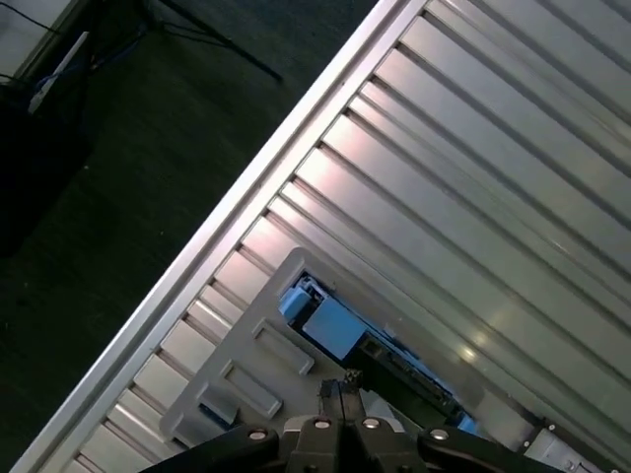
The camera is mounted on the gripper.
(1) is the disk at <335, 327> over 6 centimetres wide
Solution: No
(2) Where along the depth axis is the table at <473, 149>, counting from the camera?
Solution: 35.9 centimetres
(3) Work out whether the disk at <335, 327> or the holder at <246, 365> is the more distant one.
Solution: The holder
